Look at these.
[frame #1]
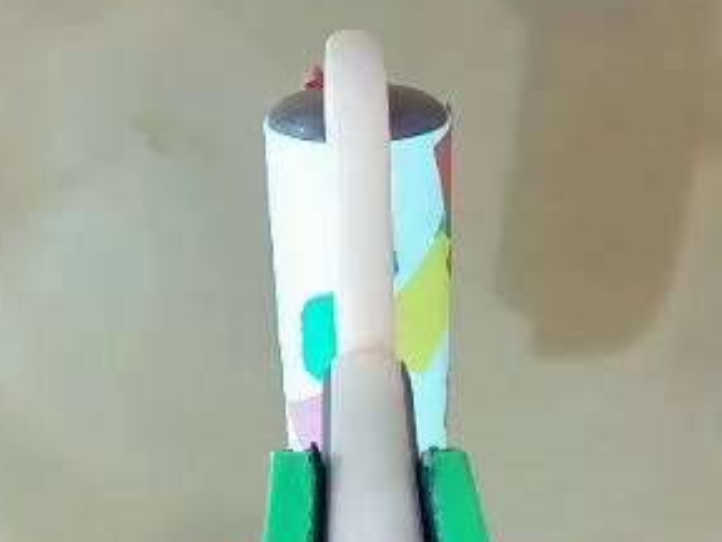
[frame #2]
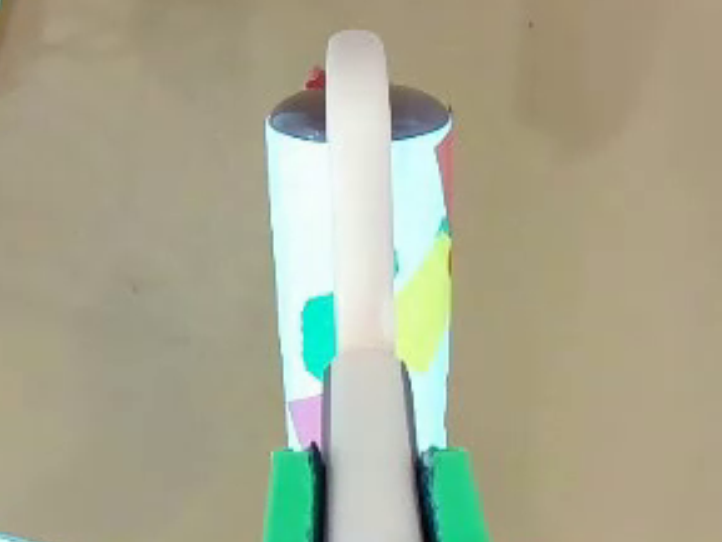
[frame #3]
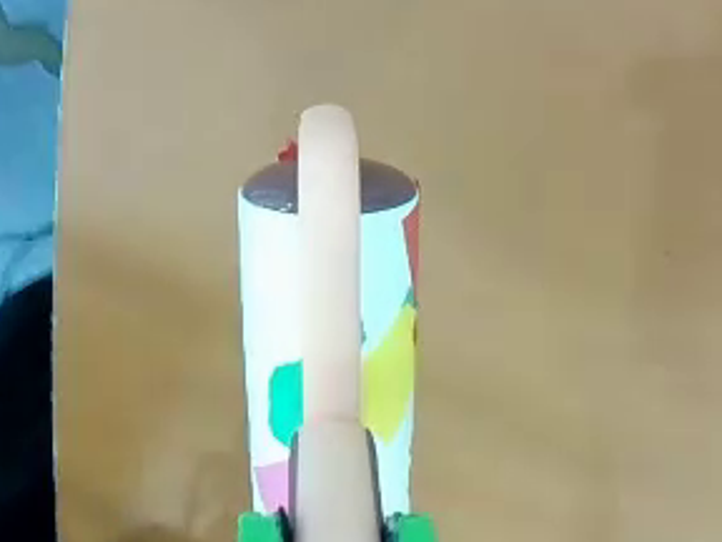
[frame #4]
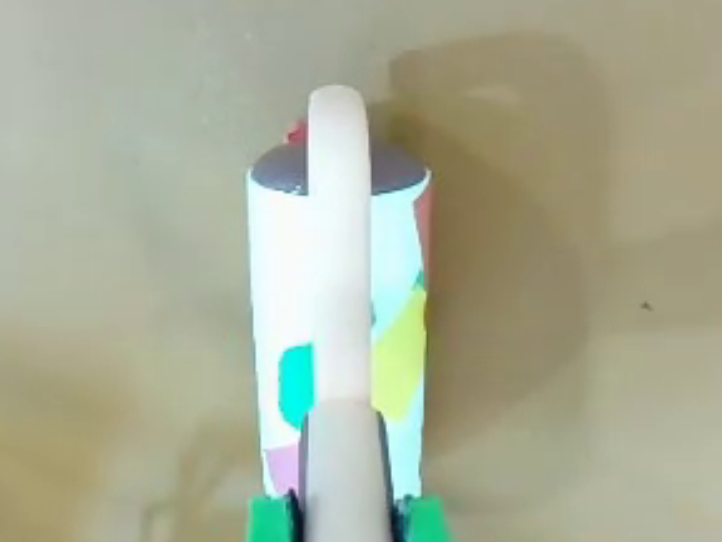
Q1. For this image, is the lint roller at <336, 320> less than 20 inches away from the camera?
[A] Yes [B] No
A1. [A] Yes

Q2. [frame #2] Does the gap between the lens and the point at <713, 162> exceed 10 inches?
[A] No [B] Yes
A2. [B] Yes

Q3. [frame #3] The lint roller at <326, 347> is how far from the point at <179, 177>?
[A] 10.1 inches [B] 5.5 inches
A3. [A] 10.1 inches

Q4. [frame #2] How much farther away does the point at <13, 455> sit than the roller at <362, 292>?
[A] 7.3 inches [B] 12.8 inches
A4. [B] 12.8 inches

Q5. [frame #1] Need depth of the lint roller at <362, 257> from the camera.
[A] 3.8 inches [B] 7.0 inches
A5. [B] 7.0 inches

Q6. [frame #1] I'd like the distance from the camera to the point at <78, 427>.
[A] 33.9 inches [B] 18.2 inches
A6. [B] 18.2 inches

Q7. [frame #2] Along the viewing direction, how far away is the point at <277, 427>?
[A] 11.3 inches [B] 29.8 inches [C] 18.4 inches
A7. [C] 18.4 inches

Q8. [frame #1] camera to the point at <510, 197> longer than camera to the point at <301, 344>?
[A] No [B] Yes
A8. [B] Yes

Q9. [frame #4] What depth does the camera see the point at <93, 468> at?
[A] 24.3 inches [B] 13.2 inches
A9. [B] 13.2 inches

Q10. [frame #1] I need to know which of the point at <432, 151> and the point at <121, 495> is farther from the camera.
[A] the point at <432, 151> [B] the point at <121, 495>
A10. [B] the point at <121, 495>

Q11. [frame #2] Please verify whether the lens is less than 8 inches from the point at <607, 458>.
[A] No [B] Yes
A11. [A] No

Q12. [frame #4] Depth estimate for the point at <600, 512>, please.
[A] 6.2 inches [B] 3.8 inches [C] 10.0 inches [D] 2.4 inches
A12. [C] 10.0 inches

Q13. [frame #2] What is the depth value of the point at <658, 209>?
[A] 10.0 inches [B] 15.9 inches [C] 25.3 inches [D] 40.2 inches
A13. [B] 15.9 inches

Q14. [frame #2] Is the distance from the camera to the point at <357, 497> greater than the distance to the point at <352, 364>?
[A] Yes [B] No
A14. [B] No

